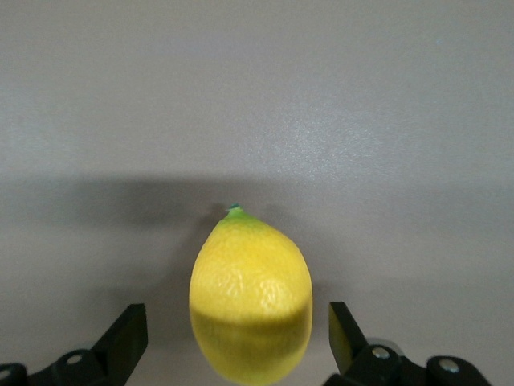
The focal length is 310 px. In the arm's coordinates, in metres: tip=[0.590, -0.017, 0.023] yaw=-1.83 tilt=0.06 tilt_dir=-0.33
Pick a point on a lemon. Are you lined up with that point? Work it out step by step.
Lemon: pixel (250, 293)
Where the gripper would land: (238, 307)
Offset right in the picture ≈ 0.007 m
Offset up in the picture ≈ 0.020 m
Picture right, in the arm's axes = (cos(yaw), sin(yaw)) = (cos(-1.83), sin(-1.83)) = (-0.256, -0.967)
Picture up, in the arm's axes = (-sin(yaw), cos(yaw)) = (0.967, -0.256)
Move = offset right × picture right + offset up × picture up = 0.007 × (-0.256, -0.967) + 0.020 × (0.967, -0.256) = (0.018, -0.012) m
New position = tip + move = (0.590, -0.017) + (0.018, -0.012) = (0.608, -0.029) m
Length of the move = √(0.018² + (-0.012)²) = 0.022 m
Lined up (within 0.02 m)? 0.022 ≥ 0.02, so no
